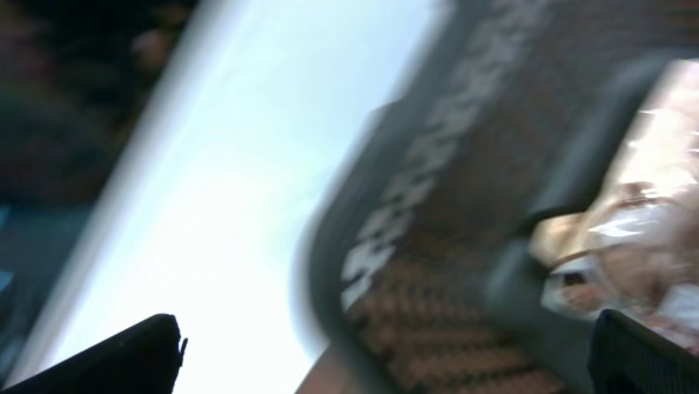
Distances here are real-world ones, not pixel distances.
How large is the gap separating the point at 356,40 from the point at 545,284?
30.9 centimetres

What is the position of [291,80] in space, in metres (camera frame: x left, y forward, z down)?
(0.063, 0.424, -0.128)

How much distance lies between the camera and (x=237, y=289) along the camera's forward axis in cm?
43.7

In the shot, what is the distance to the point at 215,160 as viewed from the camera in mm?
447

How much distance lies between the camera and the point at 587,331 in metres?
0.333

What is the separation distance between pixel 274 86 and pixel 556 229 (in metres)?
0.325

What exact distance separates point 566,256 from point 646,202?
7.5 centimetres

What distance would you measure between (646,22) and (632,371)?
14.12 inches

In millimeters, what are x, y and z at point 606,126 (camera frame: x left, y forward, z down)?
(-237, 342, -65)

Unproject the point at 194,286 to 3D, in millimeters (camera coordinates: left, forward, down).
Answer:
(181, 450, 105)

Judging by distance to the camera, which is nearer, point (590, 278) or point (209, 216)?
point (590, 278)

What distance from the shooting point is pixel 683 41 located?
0.309m

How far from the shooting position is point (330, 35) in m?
0.413

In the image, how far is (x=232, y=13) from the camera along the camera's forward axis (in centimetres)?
44.7

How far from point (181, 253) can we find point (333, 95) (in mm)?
255

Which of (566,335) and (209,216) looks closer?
(566,335)

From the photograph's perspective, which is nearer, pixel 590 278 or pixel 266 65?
pixel 590 278

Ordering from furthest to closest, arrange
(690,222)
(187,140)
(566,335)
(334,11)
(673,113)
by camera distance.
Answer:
(187,140) > (334,11) > (566,335) > (673,113) > (690,222)

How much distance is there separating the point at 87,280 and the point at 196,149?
22.6 centimetres

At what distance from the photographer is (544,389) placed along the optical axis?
30.7 cm

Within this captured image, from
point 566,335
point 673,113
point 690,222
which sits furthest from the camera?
point 566,335

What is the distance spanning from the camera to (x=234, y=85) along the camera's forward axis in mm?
443

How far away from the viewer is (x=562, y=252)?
333mm
